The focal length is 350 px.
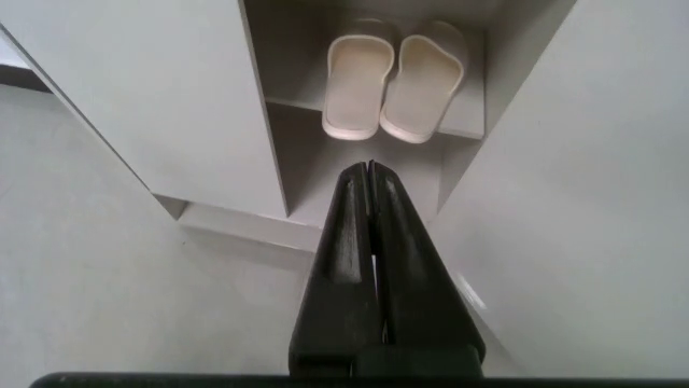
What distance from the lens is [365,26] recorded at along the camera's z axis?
19.47 inches

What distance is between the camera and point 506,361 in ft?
2.145

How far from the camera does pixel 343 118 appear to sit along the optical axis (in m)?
0.460
